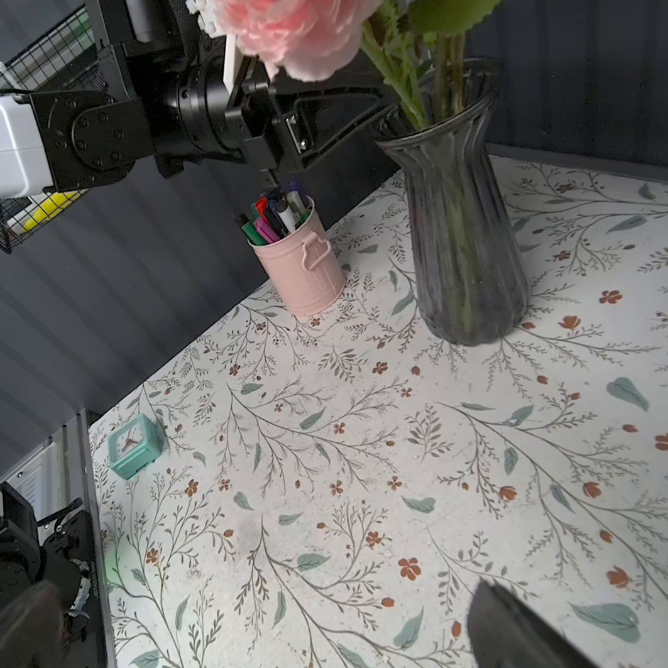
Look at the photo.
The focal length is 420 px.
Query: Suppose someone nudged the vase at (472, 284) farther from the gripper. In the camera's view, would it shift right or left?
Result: Right
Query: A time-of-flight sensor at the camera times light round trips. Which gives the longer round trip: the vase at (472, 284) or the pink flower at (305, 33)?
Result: The vase
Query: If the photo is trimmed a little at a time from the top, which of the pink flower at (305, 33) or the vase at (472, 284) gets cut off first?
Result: The pink flower
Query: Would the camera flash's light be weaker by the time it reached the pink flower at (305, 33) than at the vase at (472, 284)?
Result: No
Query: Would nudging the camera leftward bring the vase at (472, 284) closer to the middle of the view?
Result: No
